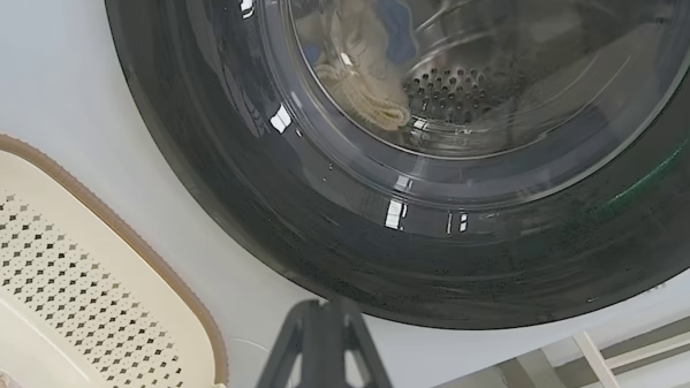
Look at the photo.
The distance from the camera to the point at x=609, y=296 comes out to 41cm.
Of the pair the point at x=677, y=126 and the point at x=81, y=191, the one farther out is the point at x=81, y=191.
Measured from the camera, the point at x=233, y=371 is 58cm away.
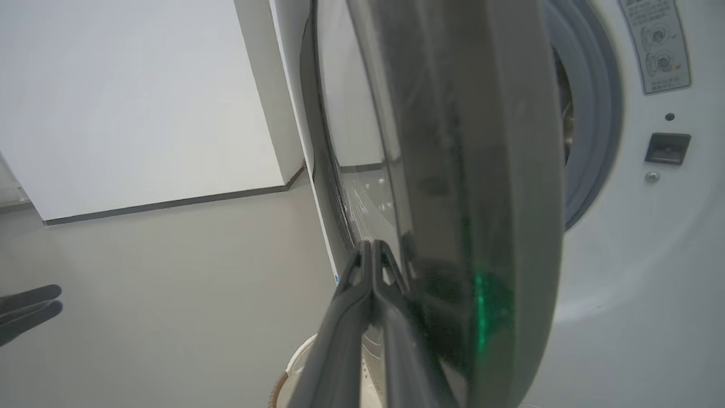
The distance from the camera to the point at x=73, y=89 comes out to 123cm.
Measured from the camera, the point at x=279, y=283 is 85cm away.
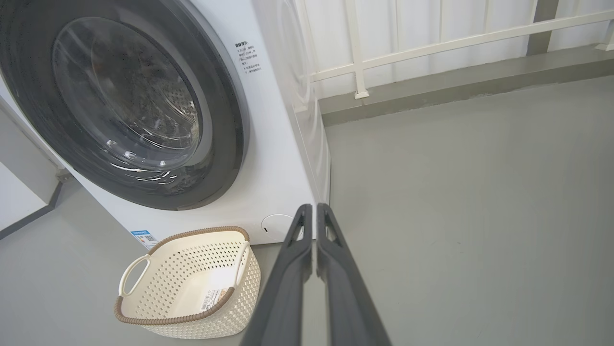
The distance from the camera to the point at x=411, y=105 comes out to 116cm.
Measured from the camera, the point at x=218, y=152 is 44cm away.
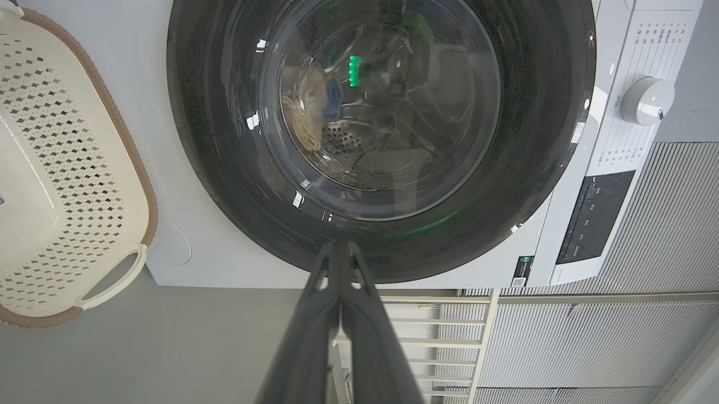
The distance from the camera to the point at x=23, y=58 comes out to 29cm.
Measured from the camera, the point at x=242, y=192 is 38cm away.
